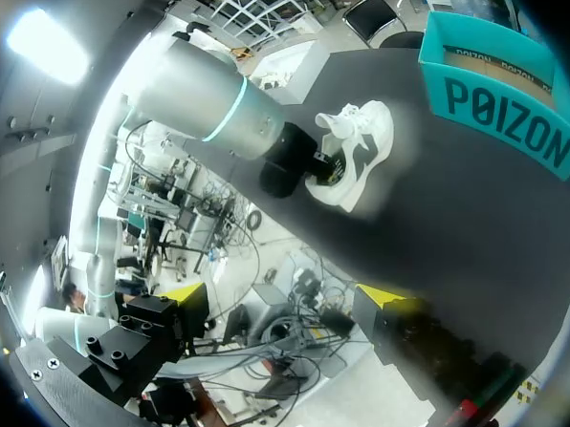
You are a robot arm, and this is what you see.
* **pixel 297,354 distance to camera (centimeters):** 87.1
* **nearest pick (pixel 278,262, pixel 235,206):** pixel 278,262
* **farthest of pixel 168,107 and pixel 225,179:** pixel 225,179
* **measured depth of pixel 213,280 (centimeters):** 210.6
